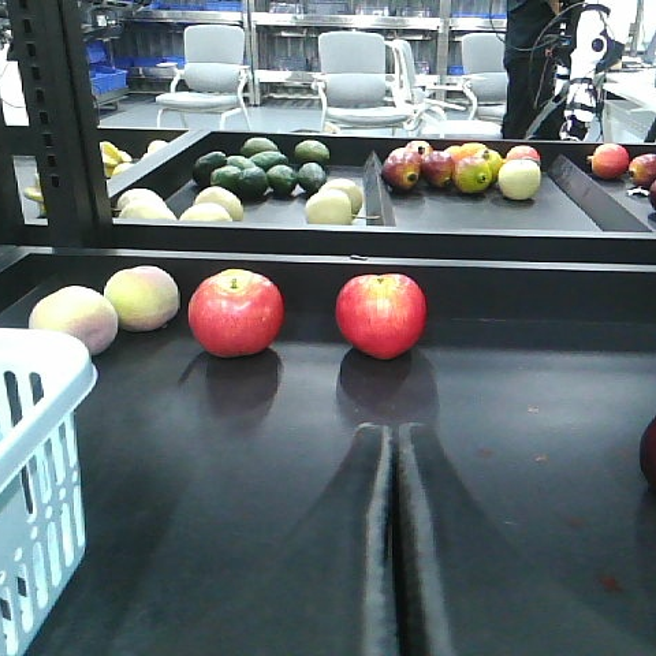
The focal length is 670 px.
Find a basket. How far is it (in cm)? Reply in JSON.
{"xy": [23, 381], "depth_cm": 44.0}
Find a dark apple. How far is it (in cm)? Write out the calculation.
Position in the image: (379, 306)
Endpoints: (336, 316), (425, 316)
Size in pixels = 425 - 336 = 89 px
Actual size: about 9.6 cm
Distance from the camera = focal length * actual size / size in pixels = 670 * 9.6 / 89 = 72.3 cm
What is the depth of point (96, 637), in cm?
40.8
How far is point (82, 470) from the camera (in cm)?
55.2
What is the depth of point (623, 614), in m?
0.432
